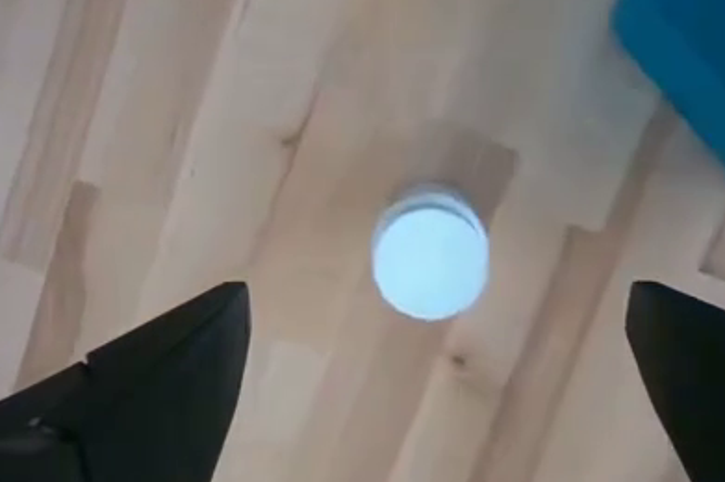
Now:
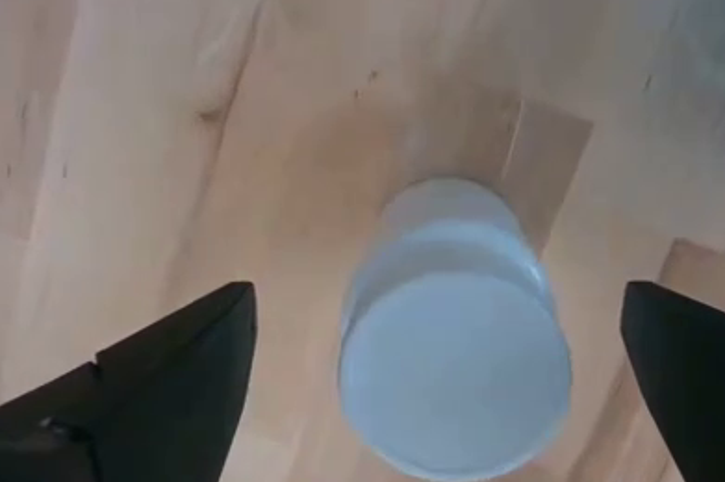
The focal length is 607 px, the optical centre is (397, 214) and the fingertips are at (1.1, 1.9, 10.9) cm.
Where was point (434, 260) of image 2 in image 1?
[425, 209]
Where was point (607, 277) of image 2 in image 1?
[530, 249]
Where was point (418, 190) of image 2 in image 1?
[414, 188]
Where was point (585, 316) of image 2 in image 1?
[516, 272]
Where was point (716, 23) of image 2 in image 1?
[590, 97]
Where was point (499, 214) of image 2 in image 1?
[463, 202]
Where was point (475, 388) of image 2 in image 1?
[442, 271]
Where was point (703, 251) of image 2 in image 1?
[587, 233]
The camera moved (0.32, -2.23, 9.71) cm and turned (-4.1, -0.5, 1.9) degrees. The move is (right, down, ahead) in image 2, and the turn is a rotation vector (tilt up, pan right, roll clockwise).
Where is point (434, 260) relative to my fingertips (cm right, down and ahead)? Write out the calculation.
In image 1: (425, 209)
Lens distortion: small
Without the rotation = (425, 209) rotated by (4.1, 0.5, -1.9) degrees = (430, 164)
Parallax in y = 164 - 260 = -96 px
Pixels from centre = 164 - 214 = -50 px
Depth = (focal length × move down - pixels from centre × move ahead) / parallax = (607 × (-2.23) - (-50) × 9.71) / (-96) = (-1353.61 - (-485.5)) / (-96) = -868.11 / (-96) = 9.0 cm
Right of the camera = (x - centre x) × depth / focal length = (434 - 397) × 9.0 / 607 = 0.5 cm
Down from the camera = (y - centre y) × depth / focal length = (260 - 214) × 9.0 / 607 = 0.7 cm
Offset = (right, down, depth) - fingertips = (0.5, 0.7, 9.0) - (1.1, 1.9, 10.9) = (-0.6, -1.2, -1.9) cm
Between the fingers? maybe
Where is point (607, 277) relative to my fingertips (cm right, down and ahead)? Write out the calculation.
In image 1: (530, 249)
Lens distortion: small
Without the rotation = (530, 249) rotated by (4.1, 0.5, -1.9) degrees = (536, 201)
Parallax in y = 201 - 277 = -76 px
Pixels from centre = 201 - 214 = -13 px
Depth = (focal length × move down - pixels from centre × move ahead) / parallax = (607 × (-2.23) - (-13) × 9.71) / (-76) = (-1353.61 - (-126.23)) / (-76) = -1227.38 / (-76) = 16.1 cm
Right of the camera = (x - centre x) × depth / focal length = (607 - 397) × 16.1 / 607 = 5.6 cm
Down from the camera = (y - centre y) × depth / focal length = (277 - 214) × 16.1 / 607 = 1.7 cm
Offset = (right, down, depth) - fingertips = (5.6, 1.7, 16.1) - (1.1, 1.9, 10.9) = (4.5, -0.2, 5.2) cm
Between the fingers? no
